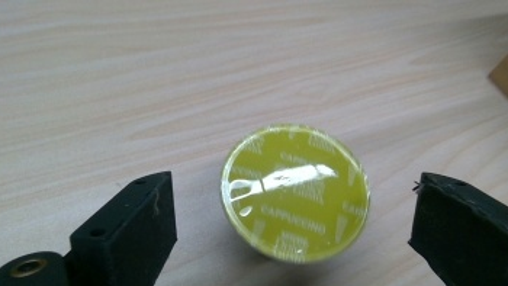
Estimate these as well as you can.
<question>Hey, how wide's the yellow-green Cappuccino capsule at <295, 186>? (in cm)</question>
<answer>approx. 4.8cm</answer>
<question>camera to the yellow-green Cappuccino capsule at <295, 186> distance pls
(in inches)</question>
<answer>approx. 4.0in</answer>
